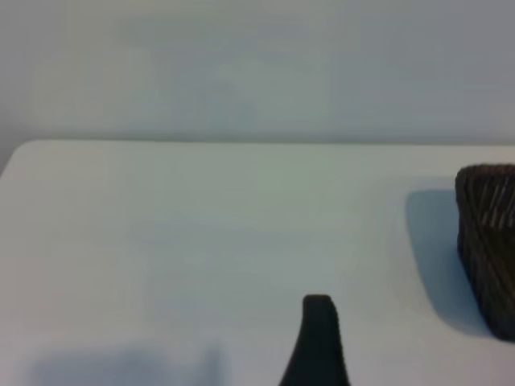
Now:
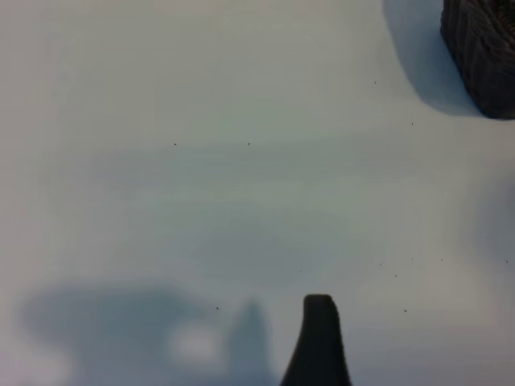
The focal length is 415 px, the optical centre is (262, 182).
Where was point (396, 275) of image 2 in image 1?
out of view
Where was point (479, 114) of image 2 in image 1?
[491, 335]
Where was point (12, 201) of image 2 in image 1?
out of view
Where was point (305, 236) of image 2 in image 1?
out of view
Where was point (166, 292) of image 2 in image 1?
out of view
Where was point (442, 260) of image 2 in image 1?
out of view
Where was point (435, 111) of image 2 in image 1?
[450, 330]
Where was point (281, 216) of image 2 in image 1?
out of view
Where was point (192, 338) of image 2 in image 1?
out of view
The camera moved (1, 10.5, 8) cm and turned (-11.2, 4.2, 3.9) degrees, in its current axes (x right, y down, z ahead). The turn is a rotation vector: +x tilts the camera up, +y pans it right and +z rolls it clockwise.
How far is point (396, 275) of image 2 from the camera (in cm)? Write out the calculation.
In image 1: out of view, so can't triangulate
Depth ≈ 27.4 cm
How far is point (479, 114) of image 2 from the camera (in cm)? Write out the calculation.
In image 1: (491, 335)
Lens distortion: small
With the camera's turn undone = (491, 335) rotated by (11.2, -4.2, -3.9) degrees = (450, 231)
Parallax in y = 231 − 114 = 117 px
Pixels from centre = 231 − 182 = 49 px
Depth = (focal length × move down − pixels from centre × move ahead) ÷ parallax = (415 × 10.5 − 49 × 8) ÷ 117 = (4357.5 − 392) ÷ 117 = 3965.5 ÷ 117 = 33.9 cm
